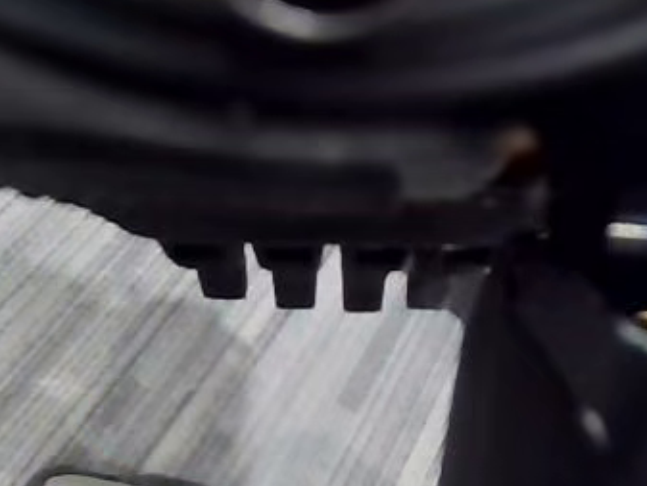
1. What depth would a depth sensor at the camera report for the spot at 373,333?
Options: 73.6 centimeters | 39.4 centimeters | 21.1 centimeters
73.6 centimeters
2. what's the real distance the spot at 250,467 to the spot at 242,454
(in cm)
1.8 centimeters
3. the depth at the spot at 242,454?
Options: 105.0 centimeters | 63.1 centimeters | 37.9 centimeters
63.1 centimeters
4. I want to know how far the spot at 432,412 is from the camera.
Options: 22.3 centimeters | 40.4 centimeters | 12.3 centimeters | 73.2 centimeters
73.2 centimeters
5. What is the depth value of the spot at 250,467?
Options: 62.9 centimeters | 36.8 centimeters
62.9 centimeters
6. How far is the spot at 319,337 located from the spot at 432,412?
Options: 18.6 centimeters | 12.1 centimeters | 28.5 centimeters
18.6 centimeters
